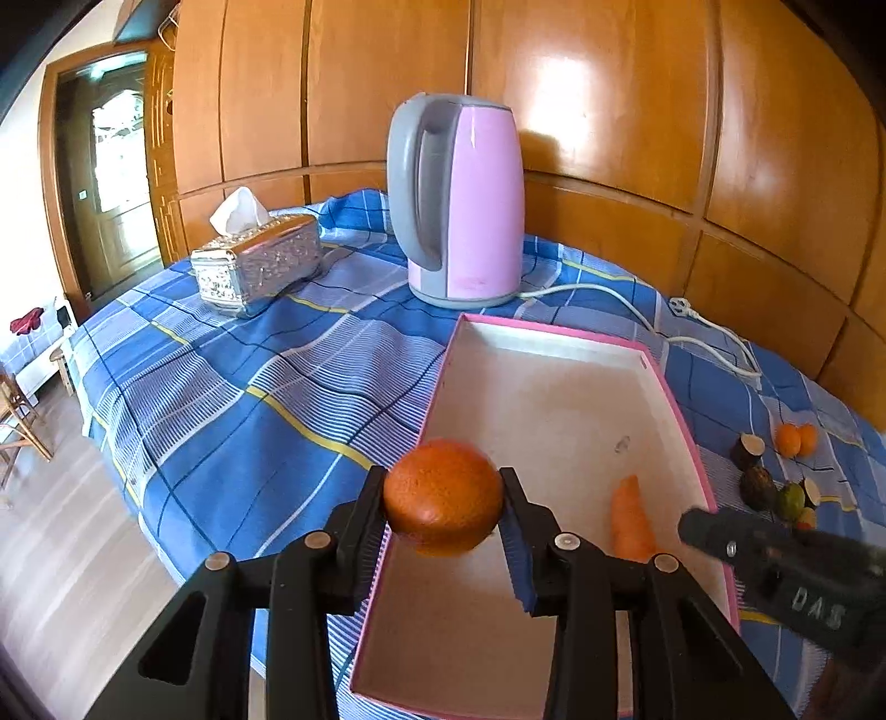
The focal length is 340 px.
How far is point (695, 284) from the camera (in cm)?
41.9
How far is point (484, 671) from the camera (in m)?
0.115
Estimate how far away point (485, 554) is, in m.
0.165
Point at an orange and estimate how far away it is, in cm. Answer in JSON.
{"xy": [443, 496], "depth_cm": 9.0}
